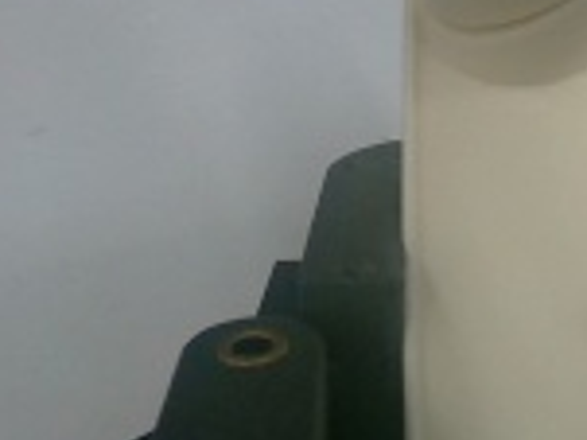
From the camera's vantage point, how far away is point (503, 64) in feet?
0.302

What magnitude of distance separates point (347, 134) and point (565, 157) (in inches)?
6.49

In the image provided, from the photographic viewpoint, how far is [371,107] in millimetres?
255

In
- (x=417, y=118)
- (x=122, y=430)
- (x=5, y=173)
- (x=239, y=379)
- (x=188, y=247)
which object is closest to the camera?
(x=239, y=379)

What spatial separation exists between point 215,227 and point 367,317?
0.529 ft

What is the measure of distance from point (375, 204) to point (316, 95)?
172mm

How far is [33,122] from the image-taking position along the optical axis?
27.1 centimetres

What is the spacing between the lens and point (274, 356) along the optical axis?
74mm

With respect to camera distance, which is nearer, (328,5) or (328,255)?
(328,255)

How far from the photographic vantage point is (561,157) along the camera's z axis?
0.087m

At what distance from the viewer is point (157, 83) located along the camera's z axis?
0.274 metres

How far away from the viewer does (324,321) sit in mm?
81

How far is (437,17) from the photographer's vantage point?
0.095 m

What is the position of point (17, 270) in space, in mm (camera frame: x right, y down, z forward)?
(-71, 13, 240)

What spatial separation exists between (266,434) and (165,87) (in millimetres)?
219

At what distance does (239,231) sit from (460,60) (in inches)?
5.78

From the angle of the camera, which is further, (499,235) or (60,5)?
(60,5)

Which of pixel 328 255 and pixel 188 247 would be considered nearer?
pixel 328 255

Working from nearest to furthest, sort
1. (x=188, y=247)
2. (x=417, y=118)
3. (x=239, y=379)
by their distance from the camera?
(x=239, y=379)
(x=417, y=118)
(x=188, y=247)

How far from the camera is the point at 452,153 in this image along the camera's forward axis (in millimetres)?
90

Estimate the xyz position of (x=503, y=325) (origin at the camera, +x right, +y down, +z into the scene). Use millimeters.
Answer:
(20, 10, 79)

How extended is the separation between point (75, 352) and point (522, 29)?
0.163 meters

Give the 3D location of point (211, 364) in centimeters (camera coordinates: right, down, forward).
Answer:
(-0.7, 1.2, 7.4)
